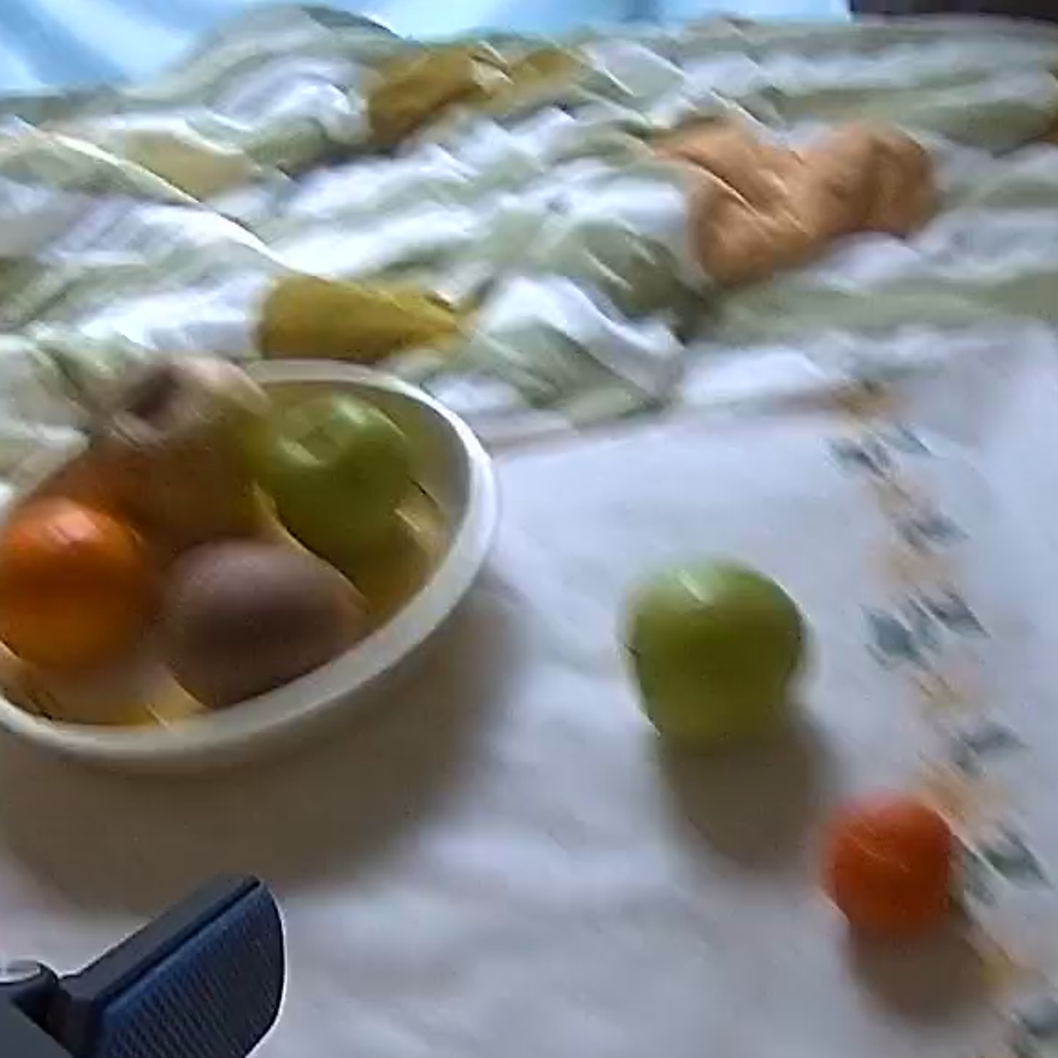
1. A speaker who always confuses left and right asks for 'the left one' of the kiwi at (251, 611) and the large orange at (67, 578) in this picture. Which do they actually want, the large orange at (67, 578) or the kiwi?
The kiwi
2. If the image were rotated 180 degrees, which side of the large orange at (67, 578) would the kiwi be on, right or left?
Left
